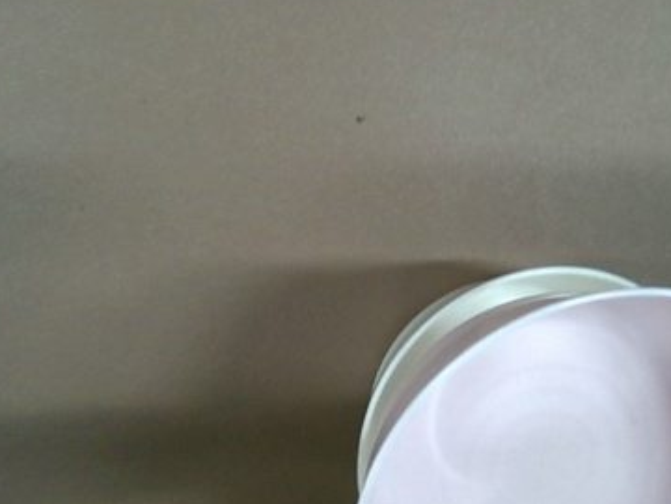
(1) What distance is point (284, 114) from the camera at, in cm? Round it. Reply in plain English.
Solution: It's about 23 cm away.
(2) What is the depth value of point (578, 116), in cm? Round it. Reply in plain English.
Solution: Roughly 24 cm from the viewpoint.
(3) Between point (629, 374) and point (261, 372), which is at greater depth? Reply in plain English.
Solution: Point (261, 372) is further away.
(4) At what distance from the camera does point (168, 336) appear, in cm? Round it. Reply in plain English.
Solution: Its depth is about 24 cm.
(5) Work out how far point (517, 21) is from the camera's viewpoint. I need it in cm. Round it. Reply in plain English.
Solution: It's about 24 cm away.
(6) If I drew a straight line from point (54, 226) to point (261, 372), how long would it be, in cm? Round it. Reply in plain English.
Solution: Approximately 8 cm.
